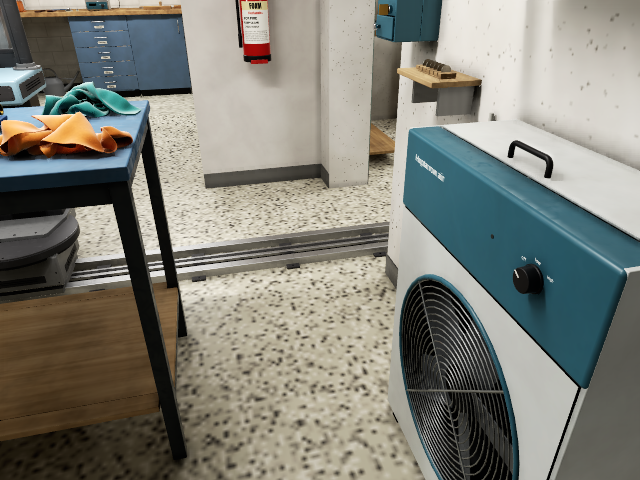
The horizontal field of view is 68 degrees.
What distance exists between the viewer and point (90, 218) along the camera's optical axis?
2.617 meters

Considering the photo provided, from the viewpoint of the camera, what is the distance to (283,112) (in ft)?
9.434

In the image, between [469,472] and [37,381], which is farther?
[37,381]

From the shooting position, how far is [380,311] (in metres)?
1.862

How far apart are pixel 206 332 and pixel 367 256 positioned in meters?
0.841

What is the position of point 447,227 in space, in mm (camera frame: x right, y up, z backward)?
(242, 24, -904)

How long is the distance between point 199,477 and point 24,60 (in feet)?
4.983

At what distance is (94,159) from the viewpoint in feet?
3.018

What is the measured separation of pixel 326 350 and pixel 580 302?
45.87 inches

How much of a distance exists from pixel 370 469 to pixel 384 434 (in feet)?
0.398

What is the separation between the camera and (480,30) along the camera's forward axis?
3.913 feet

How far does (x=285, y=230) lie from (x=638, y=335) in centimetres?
198.8

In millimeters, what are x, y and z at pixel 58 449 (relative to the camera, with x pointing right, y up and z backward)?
(-728, -583, -1324)

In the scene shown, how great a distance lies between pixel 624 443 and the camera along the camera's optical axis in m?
0.684

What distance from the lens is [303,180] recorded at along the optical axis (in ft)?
10.124

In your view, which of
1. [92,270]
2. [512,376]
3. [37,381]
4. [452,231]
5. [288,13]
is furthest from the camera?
[288,13]

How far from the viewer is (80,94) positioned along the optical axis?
1.218m

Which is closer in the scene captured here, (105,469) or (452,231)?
(452,231)

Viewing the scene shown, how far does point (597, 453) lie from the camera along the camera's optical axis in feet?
2.228

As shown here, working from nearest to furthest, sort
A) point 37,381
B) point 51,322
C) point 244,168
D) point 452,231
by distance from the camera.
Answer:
1. point 452,231
2. point 37,381
3. point 51,322
4. point 244,168

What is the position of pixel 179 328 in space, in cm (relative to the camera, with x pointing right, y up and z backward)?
(-50.7, -31.9, -171.7)

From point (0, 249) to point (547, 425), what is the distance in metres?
1.927

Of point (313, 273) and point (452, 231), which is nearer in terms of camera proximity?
point (452, 231)
